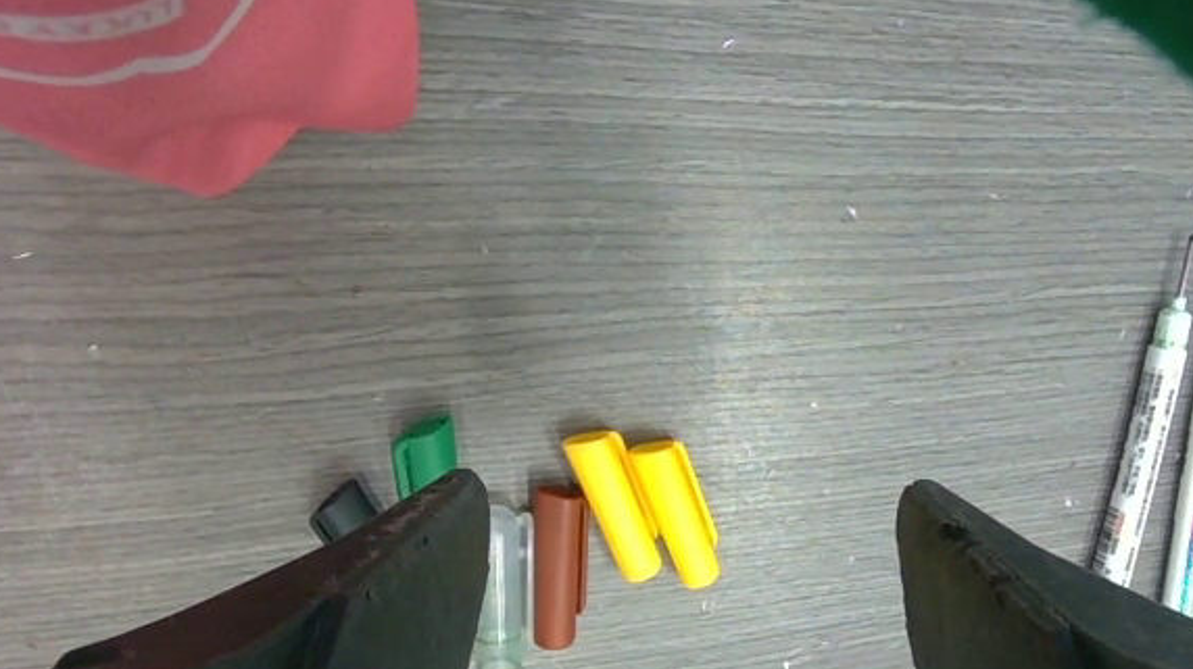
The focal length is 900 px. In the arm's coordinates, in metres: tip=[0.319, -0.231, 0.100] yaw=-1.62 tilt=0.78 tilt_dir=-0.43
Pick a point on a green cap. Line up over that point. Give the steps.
Green cap: at (426, 451)
Going straight down, the gripper lands at: (579, 409)
Offset right in the image: about -0.038 m
Offset up in the image: about -0.006 m
Image right, in the arm's axes = (cos(yaw), sin(yaw)) = (cos(-1.62), sin(-1.62)) = (-0.049, -0.999)
Image up, in the arm's axes = (-sin(yaw), cos(yaw)) = (0.999, -0.049)
Move = offset right * image right + offset up * image up = -0.038 * (-0.049, -0.999) + (-0.006) * (0.999, -0.049) = (-0.004, 0.038) m
Target = tip + move = (0.319, -0.231) + (-0.004, 0.038) = (0.315, -0.193) m
Length of the move = sqrt((-0.004)^2 + 0.038^2) = 0.038 m
Lined up to begin with (within 0.02 m)? 0.038 >= 0.02, so no
